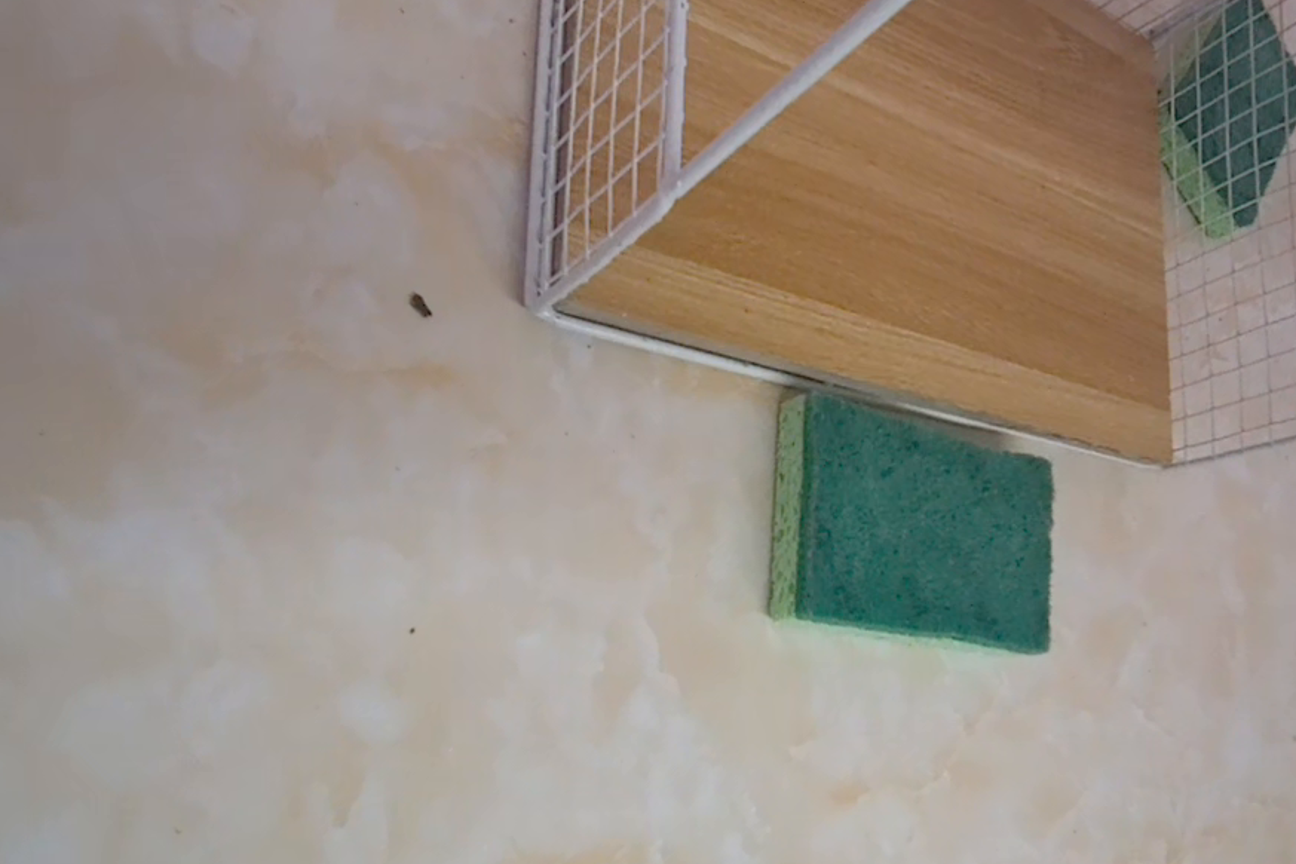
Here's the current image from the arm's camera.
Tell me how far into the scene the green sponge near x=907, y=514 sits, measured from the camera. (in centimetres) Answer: It's roughly 33.6 centimetres from the lens.
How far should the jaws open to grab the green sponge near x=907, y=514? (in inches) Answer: The green sponge near x=907, y=514: about 2.7 inches.
